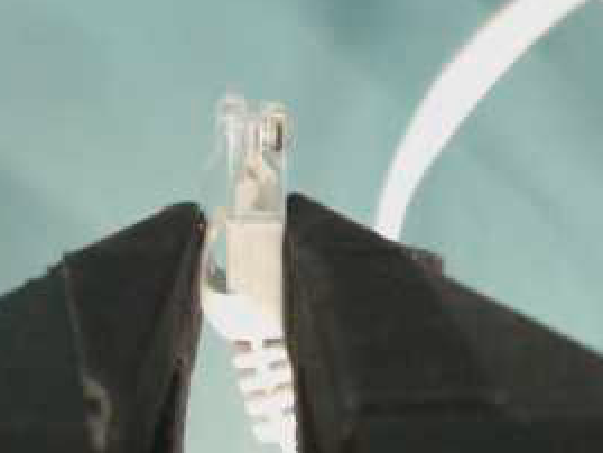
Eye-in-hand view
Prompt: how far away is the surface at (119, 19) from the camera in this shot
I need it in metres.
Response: 0.214 m

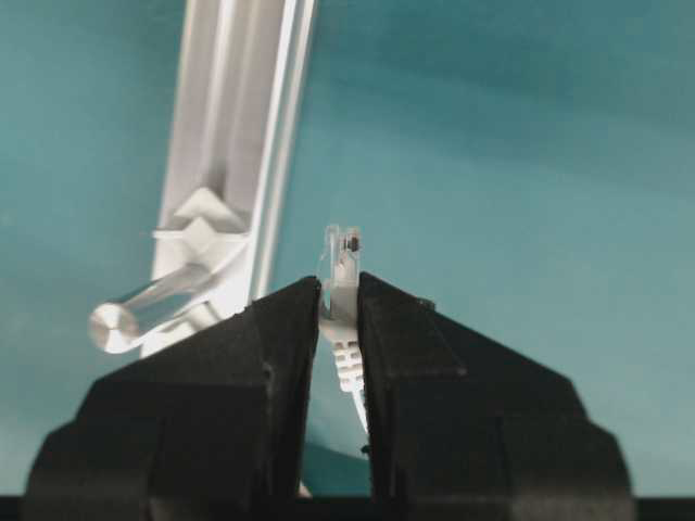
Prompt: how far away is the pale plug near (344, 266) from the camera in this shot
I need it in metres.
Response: 0.140 m

